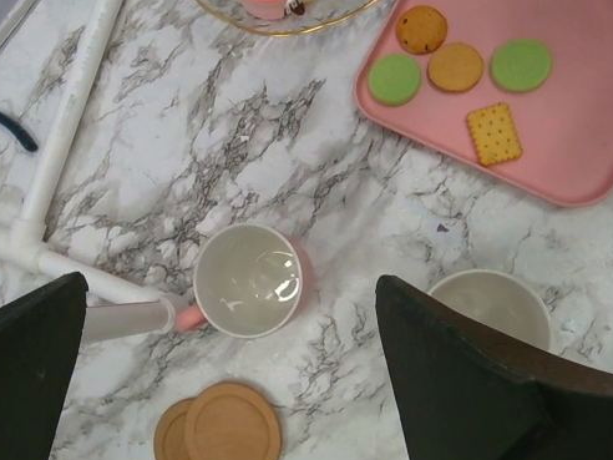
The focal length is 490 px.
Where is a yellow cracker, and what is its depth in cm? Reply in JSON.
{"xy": [492, 130], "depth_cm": 39.7}
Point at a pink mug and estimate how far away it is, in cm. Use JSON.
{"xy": [254, 273], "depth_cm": 43.9}
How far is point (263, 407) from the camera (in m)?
0.426
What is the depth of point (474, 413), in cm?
8.5
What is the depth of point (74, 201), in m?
0.518
